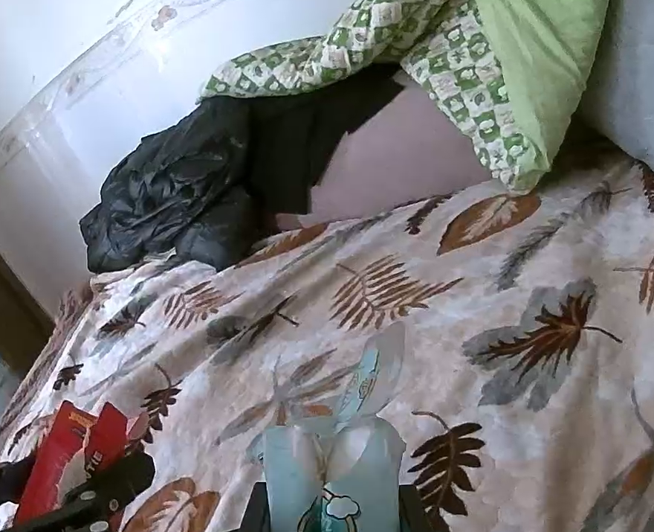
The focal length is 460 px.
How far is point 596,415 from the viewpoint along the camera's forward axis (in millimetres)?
276

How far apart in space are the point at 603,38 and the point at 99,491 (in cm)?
68.3

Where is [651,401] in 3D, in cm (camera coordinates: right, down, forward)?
(23.7, 8.3, 26.1)

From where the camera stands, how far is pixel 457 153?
70.2cm

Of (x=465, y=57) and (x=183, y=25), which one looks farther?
(x=183, y=25)

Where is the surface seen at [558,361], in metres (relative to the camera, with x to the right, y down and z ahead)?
(0.192, 0.071, 0.338)

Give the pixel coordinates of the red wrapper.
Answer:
(65,465)

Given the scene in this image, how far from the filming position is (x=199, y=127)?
0.82 meters

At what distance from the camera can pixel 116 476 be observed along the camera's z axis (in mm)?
163

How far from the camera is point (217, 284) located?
2.444ft

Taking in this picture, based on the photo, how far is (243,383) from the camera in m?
0.49

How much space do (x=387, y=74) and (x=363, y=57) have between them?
3.12 inches

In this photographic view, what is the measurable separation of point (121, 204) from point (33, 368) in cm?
39.4

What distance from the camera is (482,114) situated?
23.97 inches

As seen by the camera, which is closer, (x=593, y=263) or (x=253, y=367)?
(x=593, y=263)

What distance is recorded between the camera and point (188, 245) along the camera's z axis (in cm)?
78.8

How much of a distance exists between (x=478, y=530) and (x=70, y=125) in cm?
124.3

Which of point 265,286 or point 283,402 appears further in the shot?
point 265,286
